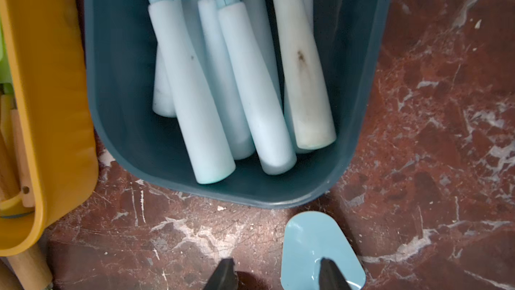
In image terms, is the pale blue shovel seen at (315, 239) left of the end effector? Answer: No.
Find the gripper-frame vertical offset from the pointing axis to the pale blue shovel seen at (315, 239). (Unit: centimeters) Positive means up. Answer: -8.1
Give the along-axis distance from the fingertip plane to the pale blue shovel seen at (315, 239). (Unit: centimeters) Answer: 8.3
